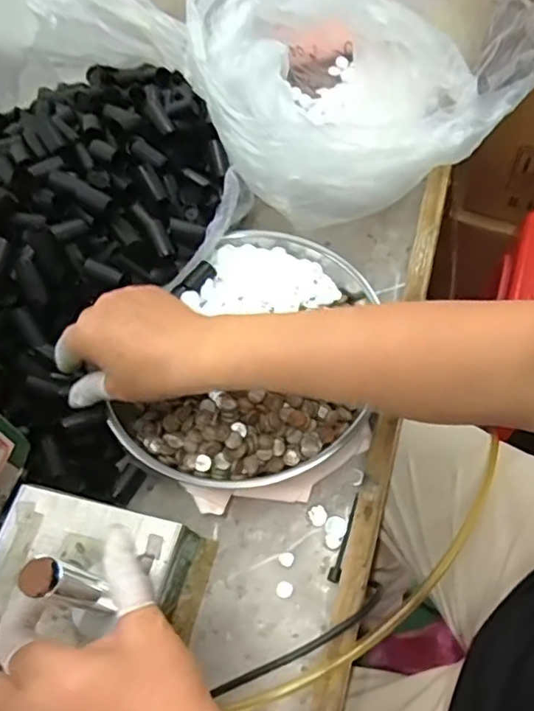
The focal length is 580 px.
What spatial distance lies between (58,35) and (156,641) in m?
0.41

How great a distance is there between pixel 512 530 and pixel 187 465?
29.3 centimetres

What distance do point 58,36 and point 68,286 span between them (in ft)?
0.56

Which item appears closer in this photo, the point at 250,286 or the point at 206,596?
the point at 206,596

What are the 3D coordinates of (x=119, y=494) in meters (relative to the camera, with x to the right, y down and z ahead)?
(-0.112, 0.111, 0.453)

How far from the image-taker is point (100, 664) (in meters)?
0.28

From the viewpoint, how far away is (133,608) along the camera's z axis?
0.30 metres

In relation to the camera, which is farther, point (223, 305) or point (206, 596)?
point (223, 305)

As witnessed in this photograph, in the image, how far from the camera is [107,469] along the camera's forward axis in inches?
18.50

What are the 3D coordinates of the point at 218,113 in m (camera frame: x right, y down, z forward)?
(-0.034, -0.187, 0.494)

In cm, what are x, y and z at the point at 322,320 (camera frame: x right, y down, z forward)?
(3.6, -2.0, 36.2)

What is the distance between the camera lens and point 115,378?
1.265 feet

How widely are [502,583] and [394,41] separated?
0.50 metres

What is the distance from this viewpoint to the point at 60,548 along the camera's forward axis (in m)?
0.40

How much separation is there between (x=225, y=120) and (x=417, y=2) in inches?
8.30

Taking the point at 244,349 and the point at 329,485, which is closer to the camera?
the point at 244,349

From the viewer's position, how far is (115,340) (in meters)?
0.38

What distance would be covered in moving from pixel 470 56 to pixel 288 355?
377mm

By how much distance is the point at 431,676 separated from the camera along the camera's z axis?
1.521ft

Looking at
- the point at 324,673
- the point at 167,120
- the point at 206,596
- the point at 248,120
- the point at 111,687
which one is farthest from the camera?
the point at 167,120

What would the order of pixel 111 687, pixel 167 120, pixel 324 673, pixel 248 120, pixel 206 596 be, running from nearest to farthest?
1. pixel 111 687
2. pixel 324 673
3. pixel 206 596
4. pixel 248 120
5. pixel 167 120

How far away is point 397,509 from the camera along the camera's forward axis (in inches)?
21.25

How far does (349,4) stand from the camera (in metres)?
0.53
